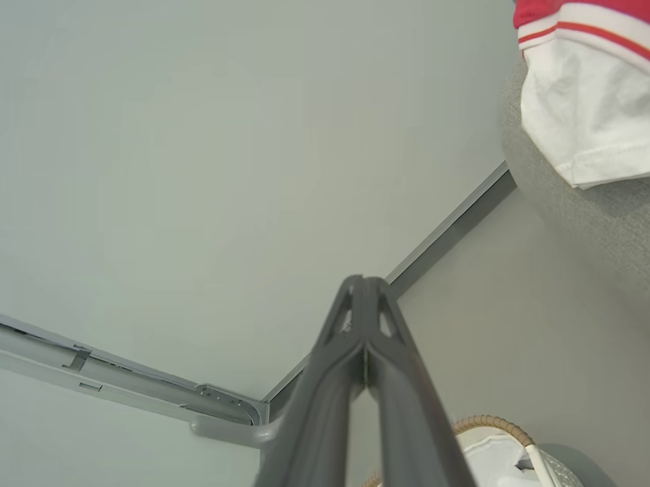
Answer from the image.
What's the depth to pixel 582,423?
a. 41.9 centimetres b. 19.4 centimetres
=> a
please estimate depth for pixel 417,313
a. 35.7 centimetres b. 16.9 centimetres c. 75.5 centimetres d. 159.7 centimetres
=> c
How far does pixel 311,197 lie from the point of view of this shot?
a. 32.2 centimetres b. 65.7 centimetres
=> b
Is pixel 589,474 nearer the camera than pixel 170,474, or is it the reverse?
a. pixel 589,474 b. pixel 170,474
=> a
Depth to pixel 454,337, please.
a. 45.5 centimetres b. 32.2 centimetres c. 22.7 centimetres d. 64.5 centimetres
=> d
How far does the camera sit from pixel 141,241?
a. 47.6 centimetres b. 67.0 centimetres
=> b
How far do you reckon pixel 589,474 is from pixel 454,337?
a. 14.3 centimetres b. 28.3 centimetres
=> b
